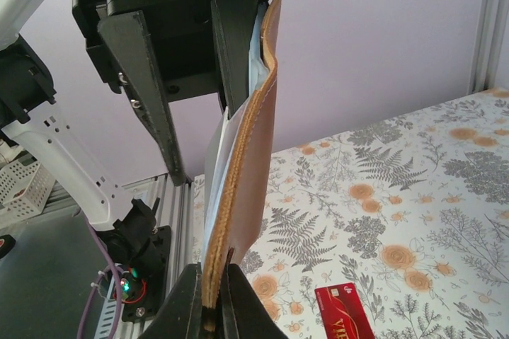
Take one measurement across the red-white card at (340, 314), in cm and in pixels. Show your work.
Real size ≈ 5.4 cm
Opposite edges: (323, 319), (363, 308)
Apparent size = √((363 - 323)² + (319 - 308)²) = 41 px
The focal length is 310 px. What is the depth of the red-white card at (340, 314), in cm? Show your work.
Distance from the camera = focal length · real size / apparent size = 310 · 5.4 / 41 = 40.8 cm
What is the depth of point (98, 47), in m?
0.16
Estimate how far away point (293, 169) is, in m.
0.66
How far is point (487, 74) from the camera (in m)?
0.66
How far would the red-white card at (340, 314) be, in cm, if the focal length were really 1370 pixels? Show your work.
Distance from the camera = focal length · real size / apparent size = 1370 · 5.4 / 41 = 180.4 cm
